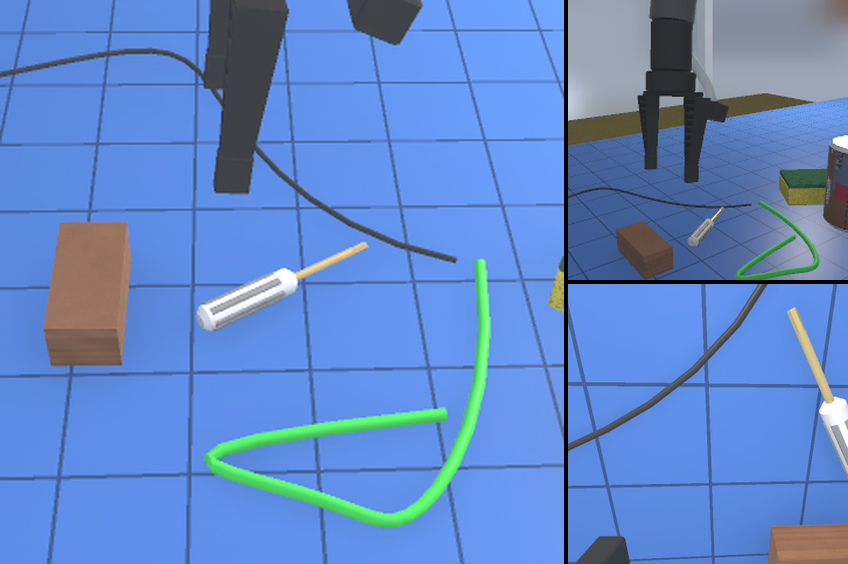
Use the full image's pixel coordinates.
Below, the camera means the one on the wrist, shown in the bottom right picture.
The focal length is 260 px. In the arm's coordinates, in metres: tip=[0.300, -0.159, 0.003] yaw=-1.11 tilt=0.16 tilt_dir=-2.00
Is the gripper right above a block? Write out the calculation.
Block: at (830, 561)
Spot straight below the gripper: (743, 456)
Offset right in the picture ≈ 0.045 m
Offset up in the picture ≈ -0.056 m
Picture right, in the arm's axes = (cos(yaw), sin(yaw)) = (cos(-1.11), sin(-1.11)) = (0.445, -0.896)
Picture up, in the arm's axes = (-sin(yaw), cos(yaw)) = (0.896, 0.445)
Move = offset right · picture right + offset up · picture up = 0.045 · (0.445, -0.896) + (-0.056) · (0.896, 0.445) = (-0.030, -0.065) m
New position = tip + move = (0.300, -0.159) + (-0.030, -0.065) = (0.270, -0.224) m
Distance to move = √((-0.030)² + (-0.065)²) = 0.072 m
Lined up (within 0.02 m)? 0.072 ≥ 0.02, so no
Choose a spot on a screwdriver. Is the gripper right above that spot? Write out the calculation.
Screwdriver: at (837, 418)
Spot straight below the gripper: (743, 456)
Offset right in the picture ≈ 0.046 m
Offset up in the picture ≈ 0.024 m
Picture right, in the arm's axes = (cos(yaw), sin(yaw)) = (cos(-1.11), sin(-1.11)) = (0.445, -0.896)
Picture up, in the arm's axes = (-sin(yaw), cos(yaw)) = (0.896, 0.445)
Move = offset right · picture right + offset up · picture up = 0.046 · (0.445, -0.896) + 0.024 · (0.896, 0.445) = (0.042, -0.031) m
New position = tip + move = (0.300, -0.159) + (0.042, -0.031) = (0.342, -0.190) m
Distance to move = √(0.042² + (-0.031)²) = 0.052 m
Lined up (within 0.02 m)? 0.052 ≥ 0.02, so no
